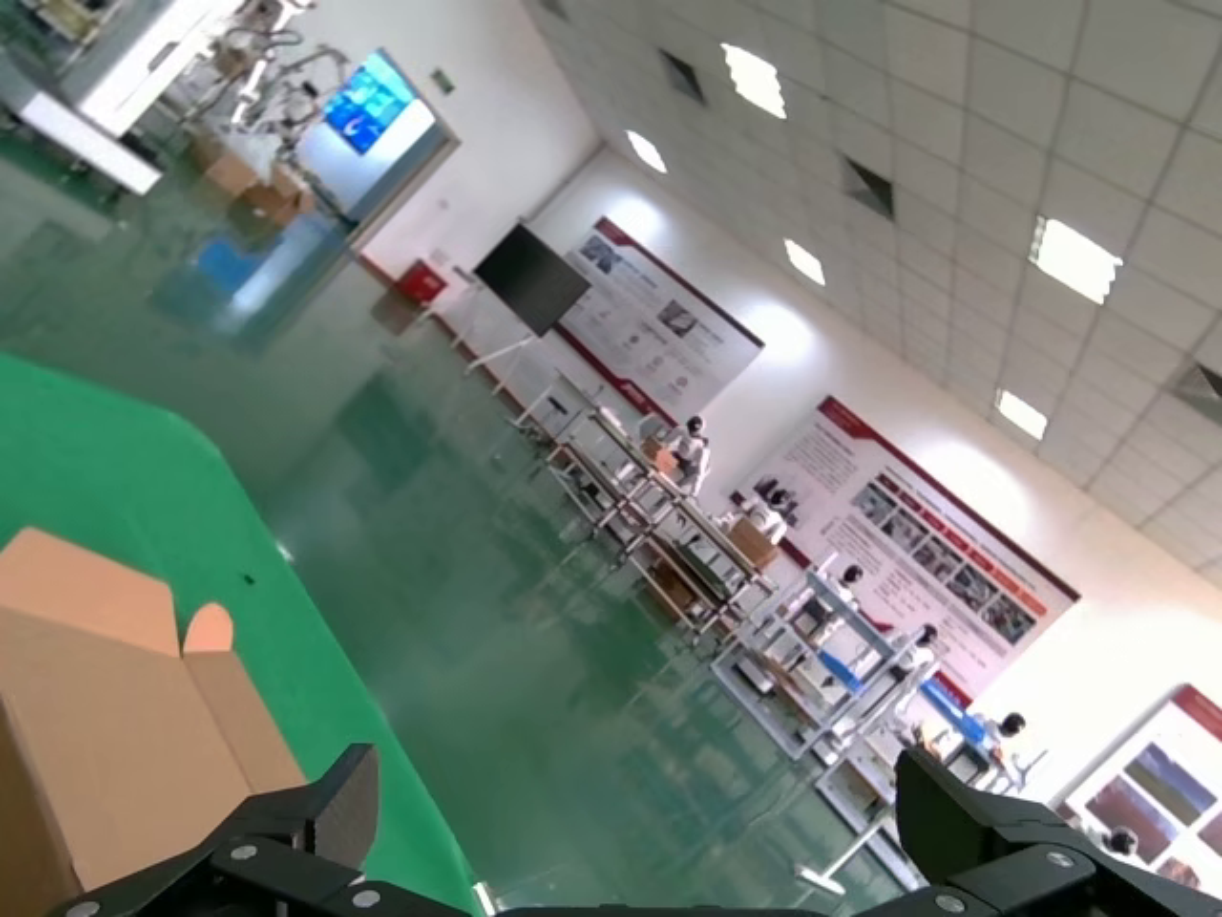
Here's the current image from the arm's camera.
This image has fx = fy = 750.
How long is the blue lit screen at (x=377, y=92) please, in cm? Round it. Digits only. 88
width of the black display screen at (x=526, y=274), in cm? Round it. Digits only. 70
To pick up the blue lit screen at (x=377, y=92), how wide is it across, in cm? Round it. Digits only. 57
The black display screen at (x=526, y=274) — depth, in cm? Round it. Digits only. 734
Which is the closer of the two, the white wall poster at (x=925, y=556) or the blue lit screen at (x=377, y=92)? white wall poster
